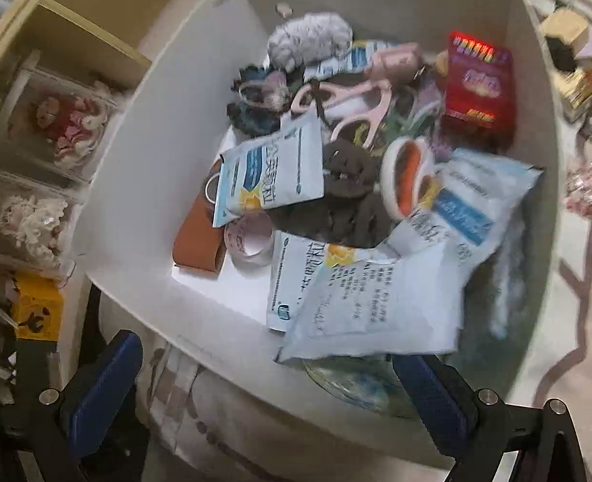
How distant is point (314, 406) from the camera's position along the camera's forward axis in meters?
0.109

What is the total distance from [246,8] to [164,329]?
1.008 ft

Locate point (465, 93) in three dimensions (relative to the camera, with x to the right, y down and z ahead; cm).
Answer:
(12.1, -10.3, 16.6)

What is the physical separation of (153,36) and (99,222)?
0.544 m

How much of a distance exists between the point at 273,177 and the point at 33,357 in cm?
51.9

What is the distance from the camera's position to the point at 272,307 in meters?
0.201

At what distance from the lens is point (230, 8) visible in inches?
8.71

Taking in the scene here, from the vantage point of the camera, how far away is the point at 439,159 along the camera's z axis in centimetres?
19.6

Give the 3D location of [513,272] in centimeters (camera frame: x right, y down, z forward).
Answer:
(10.0, 1.3, 10.9)

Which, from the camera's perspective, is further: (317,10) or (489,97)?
(317,10)

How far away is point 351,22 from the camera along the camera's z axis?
237mm

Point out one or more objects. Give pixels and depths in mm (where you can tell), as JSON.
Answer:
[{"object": "patterned mat", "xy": [579, 341]}, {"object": "white floor strip", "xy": [218, 287], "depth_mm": 248}, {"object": "white cardboard box", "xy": [151, 186], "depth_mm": 219}]

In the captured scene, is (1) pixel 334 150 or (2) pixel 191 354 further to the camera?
(1) pixel 334 150

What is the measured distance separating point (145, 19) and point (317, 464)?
861 mm

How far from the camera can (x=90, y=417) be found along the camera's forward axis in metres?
0.056

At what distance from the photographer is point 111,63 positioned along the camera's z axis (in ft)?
1.138

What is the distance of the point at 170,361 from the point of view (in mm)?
245

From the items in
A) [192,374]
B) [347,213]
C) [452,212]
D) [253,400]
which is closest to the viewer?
[452,212]
